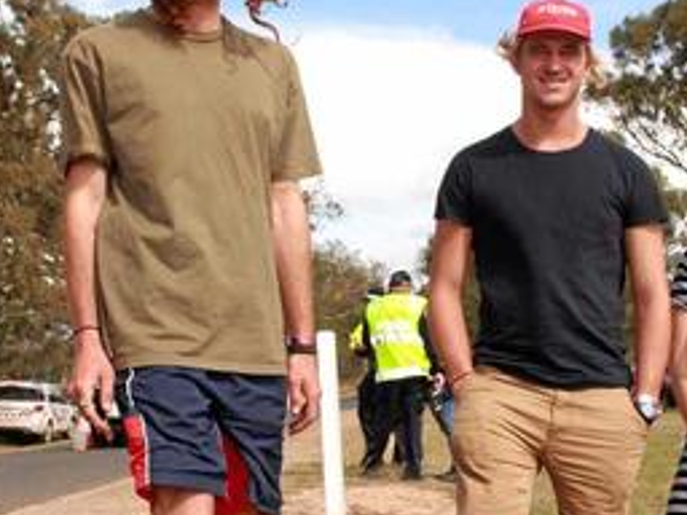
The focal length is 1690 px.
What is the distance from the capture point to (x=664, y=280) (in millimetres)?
4460

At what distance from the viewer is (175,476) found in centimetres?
351

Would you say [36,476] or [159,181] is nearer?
[159,181]

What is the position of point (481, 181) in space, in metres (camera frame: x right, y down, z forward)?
(0.36, -0.20, 4.44)

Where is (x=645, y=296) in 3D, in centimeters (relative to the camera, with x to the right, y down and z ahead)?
(80, 10, 447)

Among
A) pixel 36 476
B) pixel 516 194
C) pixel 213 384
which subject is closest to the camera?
pixel 213 384

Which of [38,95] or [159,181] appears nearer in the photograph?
[159,181]

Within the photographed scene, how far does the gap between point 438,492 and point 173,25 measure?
32.3 ft

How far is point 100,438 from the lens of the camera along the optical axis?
3747 mm

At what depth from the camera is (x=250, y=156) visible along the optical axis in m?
3.76

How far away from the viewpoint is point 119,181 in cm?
372

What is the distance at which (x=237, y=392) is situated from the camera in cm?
366

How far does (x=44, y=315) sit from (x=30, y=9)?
6561 mm

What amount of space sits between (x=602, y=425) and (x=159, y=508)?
4.38 ft

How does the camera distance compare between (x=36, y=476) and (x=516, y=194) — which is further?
(x=36, y=476)

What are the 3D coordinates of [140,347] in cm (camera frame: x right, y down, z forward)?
(-43, 19, 358)

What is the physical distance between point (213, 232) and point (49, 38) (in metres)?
32.6

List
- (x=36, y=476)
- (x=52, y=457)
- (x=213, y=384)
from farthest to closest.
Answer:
(x=52, y=457), (x=36, y=476), (x=213, y=384)

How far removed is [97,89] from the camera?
370cm

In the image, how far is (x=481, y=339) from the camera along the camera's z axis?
4.56 metres

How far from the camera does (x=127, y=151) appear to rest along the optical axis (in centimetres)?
368

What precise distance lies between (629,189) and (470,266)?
512mm

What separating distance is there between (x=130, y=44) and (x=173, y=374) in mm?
737
